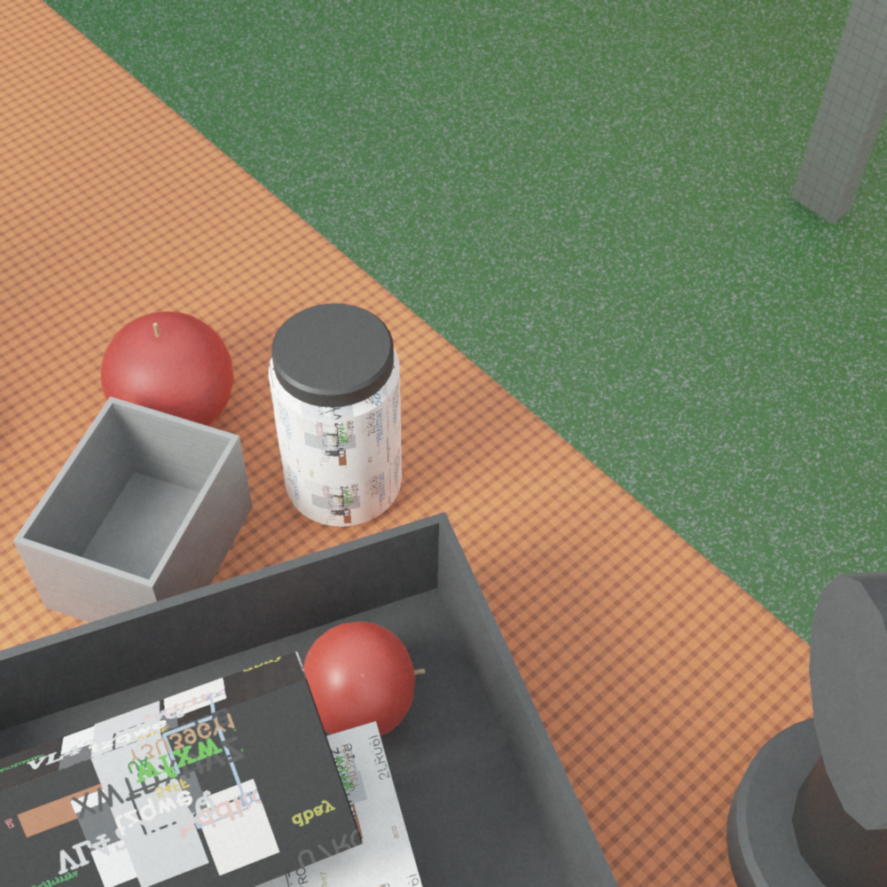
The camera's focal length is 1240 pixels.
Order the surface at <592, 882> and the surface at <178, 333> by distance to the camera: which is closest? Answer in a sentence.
Between the surface at <178, 333> and the surface at <592, 882>, the nearer to the camera turns out to be the surface at <592, 882>.
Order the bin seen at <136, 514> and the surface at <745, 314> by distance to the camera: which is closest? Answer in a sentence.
Between the surface at <745, 314> and the bin seen at <136, 514>, the nearer to the camera turns out to be the bin seen at <136, 514>.
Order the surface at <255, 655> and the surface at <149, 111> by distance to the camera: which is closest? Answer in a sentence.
Between the surface at <149, 111> and the surface at <255, 655>, the nearer to the camera turns out to be the surface at <255, 655>.
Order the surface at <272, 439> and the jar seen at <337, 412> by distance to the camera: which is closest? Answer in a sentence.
Between the jar seen at <337, 412> and the surface at <272, 439>, the nearer to the camera turns out to be the jar seen at <337, 412>.
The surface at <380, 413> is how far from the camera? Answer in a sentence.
In this image, the depth of the surface at <380, 413> is roughly 70.2 cm.
